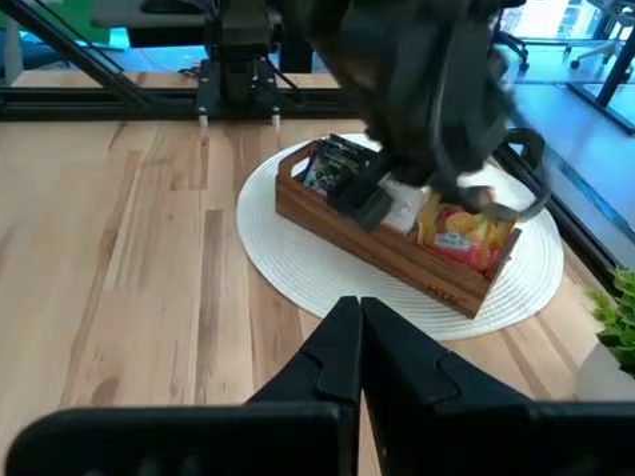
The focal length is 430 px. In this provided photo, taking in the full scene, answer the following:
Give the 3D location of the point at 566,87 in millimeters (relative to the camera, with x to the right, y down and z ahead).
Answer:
(1810, -1097, 3100)

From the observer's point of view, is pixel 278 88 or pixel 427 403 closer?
pixel 427 403

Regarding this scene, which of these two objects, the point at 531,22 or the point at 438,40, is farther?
the point at 531,22

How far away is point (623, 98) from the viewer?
2983mm

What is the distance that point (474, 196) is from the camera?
401 mm

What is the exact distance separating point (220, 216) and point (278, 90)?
0.296 metres

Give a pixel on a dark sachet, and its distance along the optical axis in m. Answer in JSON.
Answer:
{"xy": [336, 162], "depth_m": 0.466}

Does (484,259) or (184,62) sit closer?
(484,259)

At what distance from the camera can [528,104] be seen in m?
2.824

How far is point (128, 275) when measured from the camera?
0.412 metres

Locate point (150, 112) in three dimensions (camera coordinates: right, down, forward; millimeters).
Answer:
(-243, -182, 633)

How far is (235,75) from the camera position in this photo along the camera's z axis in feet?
2.063

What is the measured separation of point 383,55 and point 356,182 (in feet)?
0.453

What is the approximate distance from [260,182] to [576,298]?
1.227 ft

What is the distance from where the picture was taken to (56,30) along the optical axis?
54.8cm

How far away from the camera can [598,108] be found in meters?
2.837

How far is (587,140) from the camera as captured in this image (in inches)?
98.76

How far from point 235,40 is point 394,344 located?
58.6cm
